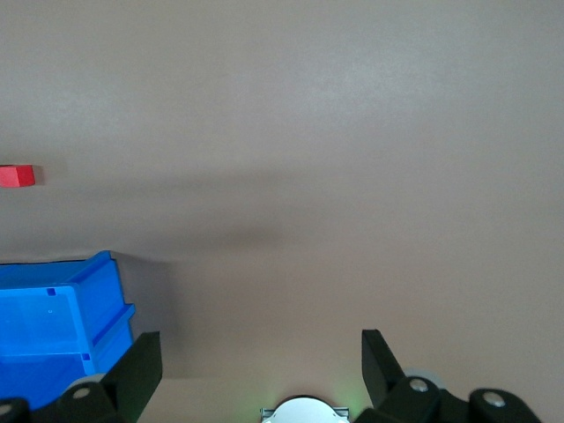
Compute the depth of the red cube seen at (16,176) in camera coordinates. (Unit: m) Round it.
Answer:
0.58 metres.
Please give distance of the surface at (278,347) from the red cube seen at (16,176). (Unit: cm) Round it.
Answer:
57 centimetres.
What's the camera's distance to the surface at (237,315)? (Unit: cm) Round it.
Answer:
67 centimetres.
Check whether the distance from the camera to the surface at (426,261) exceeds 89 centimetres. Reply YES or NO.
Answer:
NO.
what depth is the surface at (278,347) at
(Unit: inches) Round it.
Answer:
27 inches.
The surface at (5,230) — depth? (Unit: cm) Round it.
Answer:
65 centimetres.
